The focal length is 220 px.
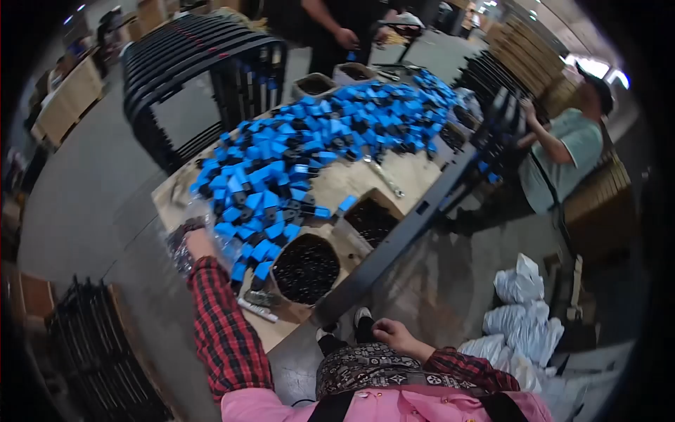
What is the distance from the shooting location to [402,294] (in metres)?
1.29

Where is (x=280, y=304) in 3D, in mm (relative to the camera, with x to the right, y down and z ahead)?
(-113, 201, 499)

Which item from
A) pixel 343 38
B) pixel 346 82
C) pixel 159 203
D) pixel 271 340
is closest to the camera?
pixel 271 340

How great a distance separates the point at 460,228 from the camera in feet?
4.68

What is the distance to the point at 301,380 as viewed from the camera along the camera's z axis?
1.06 metres

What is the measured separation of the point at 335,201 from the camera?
0.61m

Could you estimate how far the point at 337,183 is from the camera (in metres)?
0.63

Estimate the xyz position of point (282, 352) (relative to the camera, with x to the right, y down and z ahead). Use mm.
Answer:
(-297, 870, 1246)

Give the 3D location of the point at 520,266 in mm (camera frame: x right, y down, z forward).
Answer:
(1541, 348, 1174)

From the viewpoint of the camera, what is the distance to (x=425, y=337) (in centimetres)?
127.5

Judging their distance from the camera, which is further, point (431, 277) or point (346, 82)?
point (431, 277)

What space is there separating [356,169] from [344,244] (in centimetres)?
24.7

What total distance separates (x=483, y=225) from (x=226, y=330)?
1805mm

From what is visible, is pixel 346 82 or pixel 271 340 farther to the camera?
pixel 346 82

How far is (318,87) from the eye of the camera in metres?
0.71

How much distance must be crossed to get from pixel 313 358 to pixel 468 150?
1.24 metres

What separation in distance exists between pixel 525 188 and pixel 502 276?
1.03 m

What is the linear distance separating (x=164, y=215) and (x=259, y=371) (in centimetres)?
53.6

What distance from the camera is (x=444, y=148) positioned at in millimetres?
681

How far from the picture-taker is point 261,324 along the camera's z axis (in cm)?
48.2

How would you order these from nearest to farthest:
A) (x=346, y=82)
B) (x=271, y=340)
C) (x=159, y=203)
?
(x=271, y=340) → (x=159, y=203) → (x=346, y=82)

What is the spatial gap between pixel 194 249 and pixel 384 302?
1137 mm
